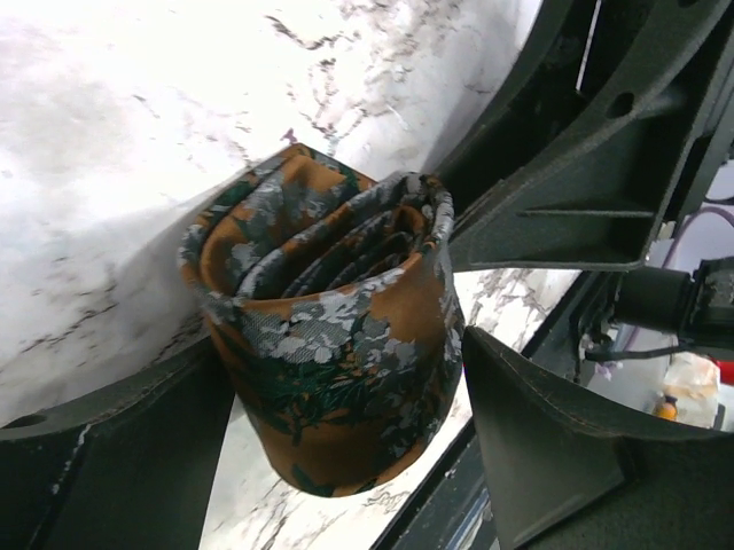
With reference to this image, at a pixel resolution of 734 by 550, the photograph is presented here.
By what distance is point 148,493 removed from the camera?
8.8 cm

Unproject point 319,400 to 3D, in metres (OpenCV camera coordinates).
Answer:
(-0.013, 0.031, 0.117)

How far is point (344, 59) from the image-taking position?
0.536ft

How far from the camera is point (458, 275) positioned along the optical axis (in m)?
0.250

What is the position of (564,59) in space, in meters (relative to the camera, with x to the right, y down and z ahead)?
(0.078, -0.089, 0.178)

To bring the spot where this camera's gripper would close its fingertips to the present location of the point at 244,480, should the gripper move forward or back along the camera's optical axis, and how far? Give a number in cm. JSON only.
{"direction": "forward", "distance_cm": 2.0}

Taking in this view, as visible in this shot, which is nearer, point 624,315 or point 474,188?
point 474,188

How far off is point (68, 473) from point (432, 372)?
9.1 centimetres

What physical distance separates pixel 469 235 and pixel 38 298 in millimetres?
133

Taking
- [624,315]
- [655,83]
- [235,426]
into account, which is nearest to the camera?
[655,83]

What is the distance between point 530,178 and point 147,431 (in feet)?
0.451

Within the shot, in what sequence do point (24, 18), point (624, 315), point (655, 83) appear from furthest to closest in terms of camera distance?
point (624, 315), point (655, 83), point (24, 18)

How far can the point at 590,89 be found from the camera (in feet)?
0.595

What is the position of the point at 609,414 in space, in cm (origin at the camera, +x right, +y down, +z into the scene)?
(4.2, 2.3, 7.8)

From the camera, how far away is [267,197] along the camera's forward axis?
14.1cm

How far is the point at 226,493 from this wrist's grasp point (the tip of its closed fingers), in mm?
77

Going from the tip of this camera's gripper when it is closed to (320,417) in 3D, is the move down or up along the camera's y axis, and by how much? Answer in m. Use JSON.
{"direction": "down", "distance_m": 0.017}

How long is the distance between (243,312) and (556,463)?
0.073m

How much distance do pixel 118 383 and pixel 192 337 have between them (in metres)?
0.046

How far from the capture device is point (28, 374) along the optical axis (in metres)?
0.112

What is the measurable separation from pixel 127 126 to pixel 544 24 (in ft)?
0.530

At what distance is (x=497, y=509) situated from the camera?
110 millimetres

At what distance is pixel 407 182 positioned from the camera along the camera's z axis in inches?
6.04

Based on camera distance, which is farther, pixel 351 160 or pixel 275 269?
pixel 351 160

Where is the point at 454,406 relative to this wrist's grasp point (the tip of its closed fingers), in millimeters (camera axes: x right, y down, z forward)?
(59, 59, 128)

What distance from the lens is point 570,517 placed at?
0.071 meters
